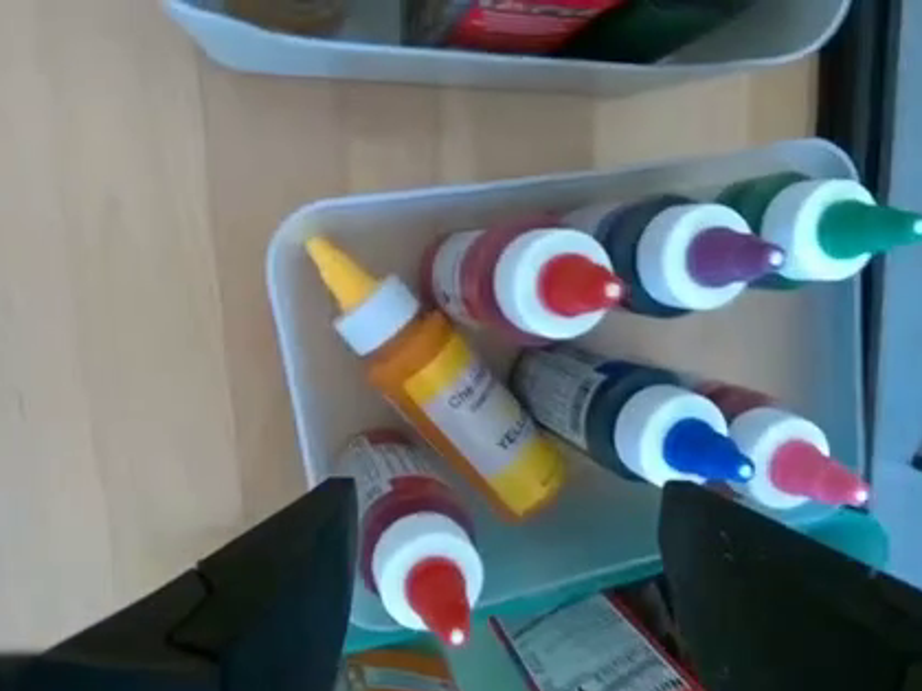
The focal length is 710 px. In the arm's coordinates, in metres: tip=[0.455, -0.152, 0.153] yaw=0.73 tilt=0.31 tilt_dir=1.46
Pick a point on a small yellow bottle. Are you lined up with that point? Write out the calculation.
Small yellow bottle: at (431, 374)
Spot straight below the gripper: (388, 386)
Gap right in the image ≈ 0.014 m
Gap up in the image ≈ 0.004 m
Image right, in the arm's axes = (cos(yaw), sin(yaw)) = (cos(0.73), sin(0.73)) = (0.745, 0.667)
Image up, in the arm's axes = (-sin(yaw), cos(yaw)) = (-0.667, 0.745)
Move = gap right × image right + gap up × image up = 0.014 × (0.745, 0.667) + 0.004 × (-0.667, 0.745) = (0.008, 0.012) m
Goal = tip + move = (0.455, -0.152) + (0.008, 0.012) = (0.463, -0.140) m
Distance to move = √(0.008² + 0.012²) = 0.014 m
Lined up (within 0.02 m)? 0.014 < 0.02, so yes
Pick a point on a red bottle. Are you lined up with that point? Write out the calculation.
Red bottle: at (420, 560)
Spot straight below the gripper: (388, 386)
Gap right in the image ≈ -0.002 m
Gap up in the image ≈ -0.036 m
Image right, in the arm's axes = (cos(yaw), sin(yaw)) = (cos(0.73), sin(0.73)) = (0.745, 0.667)
Image up, in the arm's axes = (-sin(yaw), cos(yaw)) = (-0.667, 0.745)
Move = gap right × image right + gap up × image up = -0.002 × (0.745, 0.667) + (-0.036) × (-0.667, 0.745) = (0.023, -0.028) m
Goal = tip + move = (0.455, -0.152) + (0.023, -0.028) = (0.478, -0.180) m
Distance to move = √(0.023² + (-0.028)²) = 0.036 m
Lined up (within 0.02 m)? 0.036 ≥ 0.02, so no
